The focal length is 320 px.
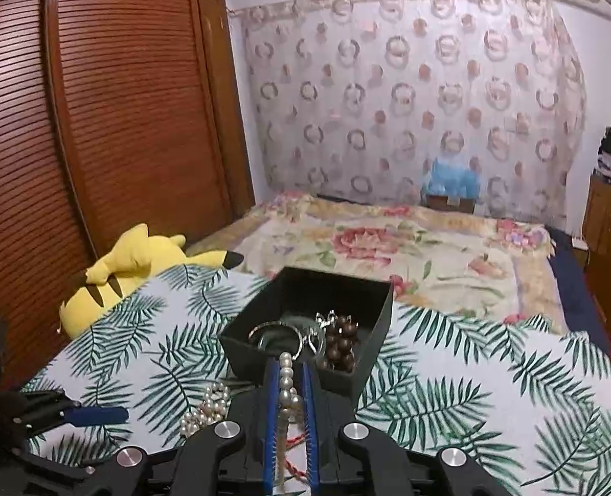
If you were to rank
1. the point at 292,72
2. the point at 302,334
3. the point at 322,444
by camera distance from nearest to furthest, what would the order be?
the point at 322,444
the point at 302,334
the point at 292,72

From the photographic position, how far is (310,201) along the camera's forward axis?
5.059ft

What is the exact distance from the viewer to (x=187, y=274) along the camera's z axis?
492 millimetres

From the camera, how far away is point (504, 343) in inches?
11.08

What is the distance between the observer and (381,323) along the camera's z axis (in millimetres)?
277

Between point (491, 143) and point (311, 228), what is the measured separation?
1313 millimetres

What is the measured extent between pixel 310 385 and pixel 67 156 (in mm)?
1031

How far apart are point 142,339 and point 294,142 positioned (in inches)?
81.75

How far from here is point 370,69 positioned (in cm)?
177.6

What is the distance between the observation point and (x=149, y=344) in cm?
34.5

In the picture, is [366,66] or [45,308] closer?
[45,308]

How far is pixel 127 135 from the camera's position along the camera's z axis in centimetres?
93.9

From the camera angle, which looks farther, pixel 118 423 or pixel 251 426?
pixel 118 423

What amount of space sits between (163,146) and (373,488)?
127.2 cm

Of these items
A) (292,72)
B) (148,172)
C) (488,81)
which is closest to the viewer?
(148,172)

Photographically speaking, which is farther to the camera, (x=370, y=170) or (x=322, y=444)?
(x=370, y=170)

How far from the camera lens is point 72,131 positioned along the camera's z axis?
2.420 feet

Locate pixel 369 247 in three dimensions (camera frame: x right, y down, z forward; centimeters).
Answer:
(23.1, -0.5, 112.8)

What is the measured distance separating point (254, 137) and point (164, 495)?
8.173 feet

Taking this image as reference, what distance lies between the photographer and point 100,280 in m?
0.660

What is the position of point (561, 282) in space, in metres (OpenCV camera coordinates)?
(0.869, 0.079, 0.805)

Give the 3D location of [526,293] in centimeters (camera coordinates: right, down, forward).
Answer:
(67.6, 11.3, 78.1)

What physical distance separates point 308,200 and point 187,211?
0.588 meters
